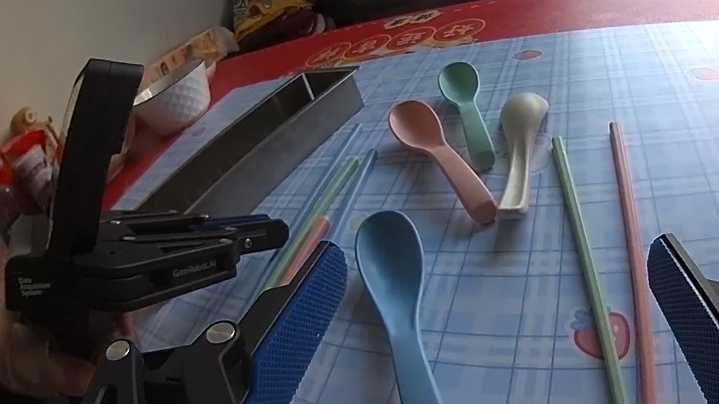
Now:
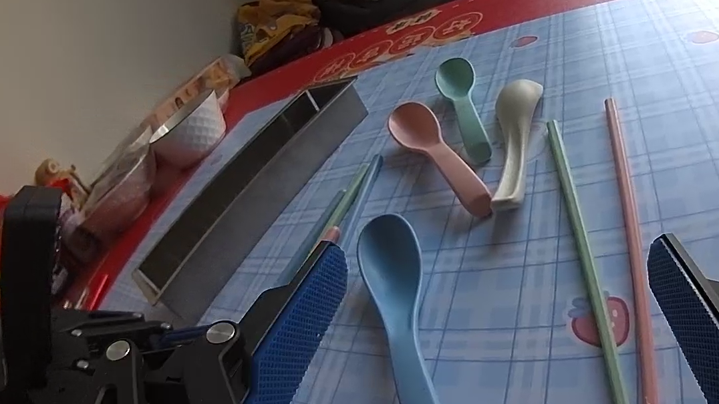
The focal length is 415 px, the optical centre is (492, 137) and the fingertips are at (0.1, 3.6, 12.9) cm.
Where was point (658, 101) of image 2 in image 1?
[661, 130]
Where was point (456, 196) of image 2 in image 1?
[458, 200]
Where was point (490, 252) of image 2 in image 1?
[492, 258]
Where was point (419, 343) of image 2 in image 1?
[422, 344]
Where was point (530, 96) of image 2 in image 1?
[536, 110]
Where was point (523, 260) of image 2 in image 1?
[526, 269]
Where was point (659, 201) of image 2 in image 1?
[659, 225]
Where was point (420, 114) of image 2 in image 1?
[423, 113]
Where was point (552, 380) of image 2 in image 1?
[555, 389]
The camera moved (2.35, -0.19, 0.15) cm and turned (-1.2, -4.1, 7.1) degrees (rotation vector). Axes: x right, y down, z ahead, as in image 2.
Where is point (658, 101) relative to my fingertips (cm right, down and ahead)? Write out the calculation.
Same point in image 1: (661, 130)
Lens distortion: small
Without the rotation = (661, 130) rotated by (1.2, 4.1, -7.1) degrees = (694, 98)
Parallax in x = 694 − 658 = 36 px
Pixels from centre = 694 − 492 = 202 px
Depth = (focal length × move right − pixels from centre × move ahead) / parallax = (415 × 2.35 − 202 × 0.15) / 36 = (975.25 − 30.3) / 36 = 944.95 / 36 = 26.2 cm
Right of the camera ≈ 11.1 cm
Down from the camera ≈ -2.4 cm
Offset = (right, down, depth) − fingertips = (11.1, -2.4, 26.2) − (0.1, 3.6, 12.9) = (11.0, -6.0, 13.3) cm
Between the fingers? no
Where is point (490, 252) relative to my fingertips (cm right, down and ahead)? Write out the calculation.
Same point in image 1: (492, 258)
Lens distortion: small
Without the rotation = (492, 258) rotated by (1.2, 4.1, -7.1) degrees = (536, 246)
Parallax in x = 536 − 490 = 46 px
Pixels from centre = 536 − 492 = 44 px
Depth = (focal length × move right − pixels from centre × move ahead) / parallax = (415 × 2.35 − 44 × 0.15) / 46 = (975.25 − 6.6) / 46 = 968.65 / 46 = 21.1 cm
Right of the camera ≈ -0.1 cm
Down from the camera ≈ 6.0 cm
Offset = (right, down, depth) − fingertips = (-0.1, 6.0, 21.1) − (0.1, 3.6, 12.9) = (-0.2, 2.4, 8.2) cm
Between the fingers? no
